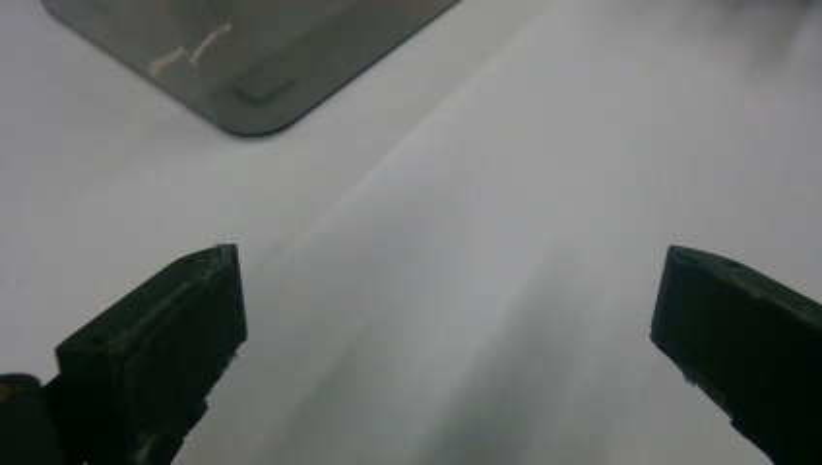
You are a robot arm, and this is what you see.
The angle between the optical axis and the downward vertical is 32 deg.
